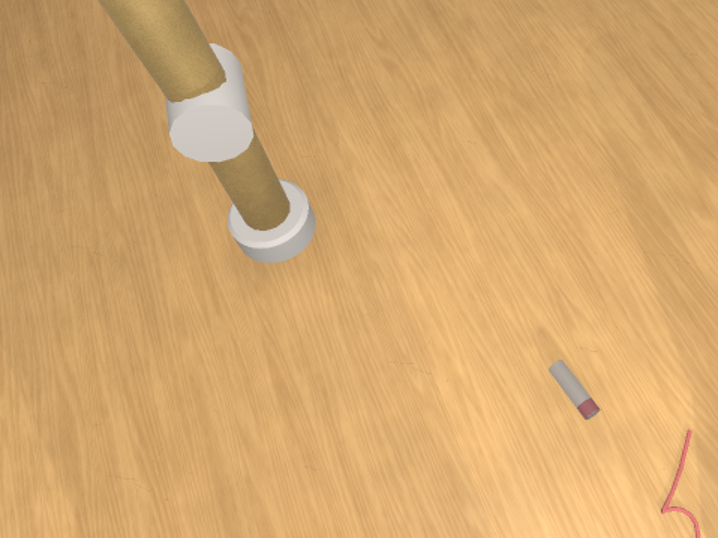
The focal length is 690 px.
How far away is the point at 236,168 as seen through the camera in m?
0.563

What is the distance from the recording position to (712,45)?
0.692 meters

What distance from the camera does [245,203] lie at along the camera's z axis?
603 mm

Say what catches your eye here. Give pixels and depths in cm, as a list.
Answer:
- battery (574, 390): 53.2 cm

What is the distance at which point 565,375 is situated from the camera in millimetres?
539

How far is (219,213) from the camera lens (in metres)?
0.704

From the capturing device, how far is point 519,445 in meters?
0.533

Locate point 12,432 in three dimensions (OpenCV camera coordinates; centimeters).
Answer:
(-30.0, 14.3, 62.7)

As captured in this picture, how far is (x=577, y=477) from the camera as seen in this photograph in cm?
51.3

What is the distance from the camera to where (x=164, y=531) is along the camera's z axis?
1.827 feet
